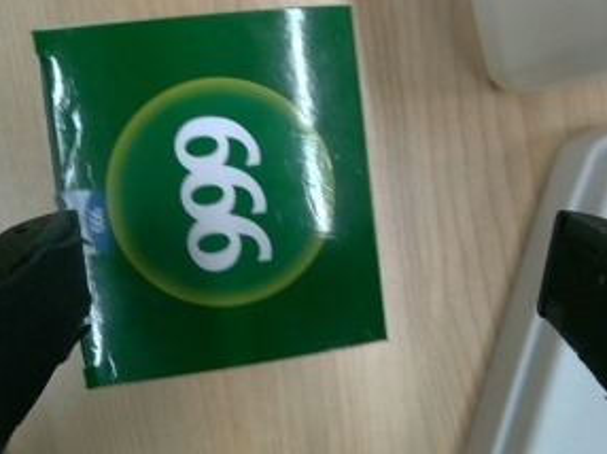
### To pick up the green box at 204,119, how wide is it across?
My estimate is 7.0 cm.

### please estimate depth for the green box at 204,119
10.8 cm from the camera.

